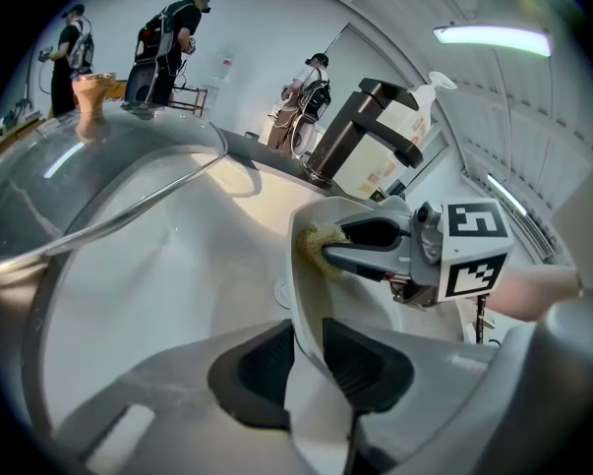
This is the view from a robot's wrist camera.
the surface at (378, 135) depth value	14.4 cm
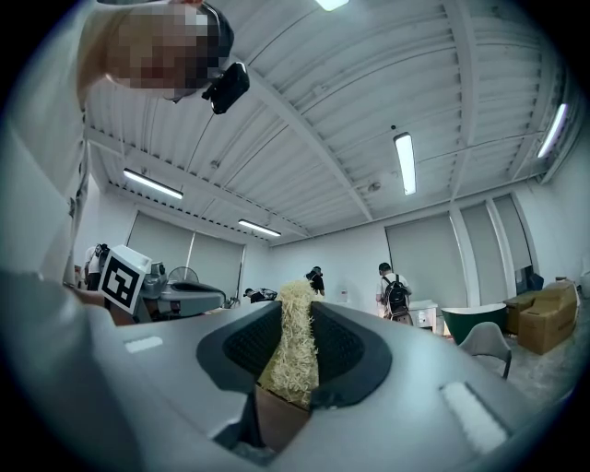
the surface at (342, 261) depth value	333.0 cm
